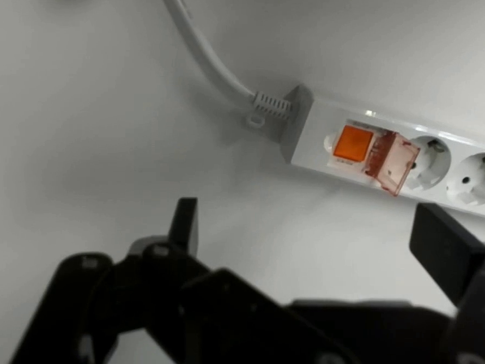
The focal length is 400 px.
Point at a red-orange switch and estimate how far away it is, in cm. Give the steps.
Position in the image: (352, 146)
Edge pixels: (347, 159), (358, 128)
Size in the image = √((358 − 347)² + (159 − 128)²) = 33 px
Physical size ≈ 2.1 cm
Depth = focal length × physical size ÷ size in the image = 400 × 2.1 ÷ 33 = 25.5 cm
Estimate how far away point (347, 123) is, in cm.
25.1
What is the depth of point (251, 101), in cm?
27.0
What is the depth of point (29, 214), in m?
0.314
